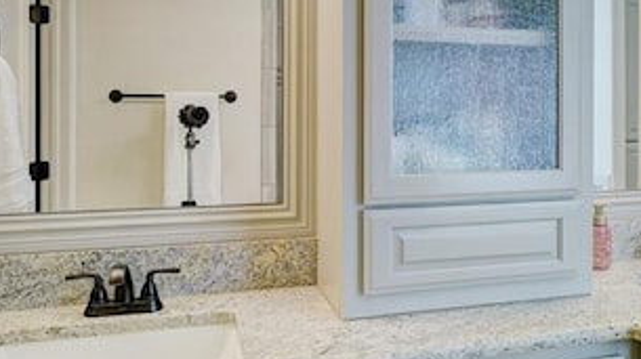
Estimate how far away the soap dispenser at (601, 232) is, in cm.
192.5
